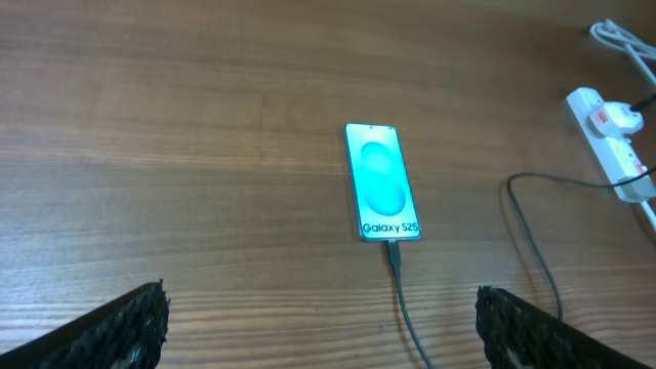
find the forward offset of the phone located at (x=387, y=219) from the fingertips along the approach axis
Use centimetres. Just the number. 23.3
How far should you strafe to line up with the phone? Use centimetres. Just the number. Use signs: + is left. -6.4
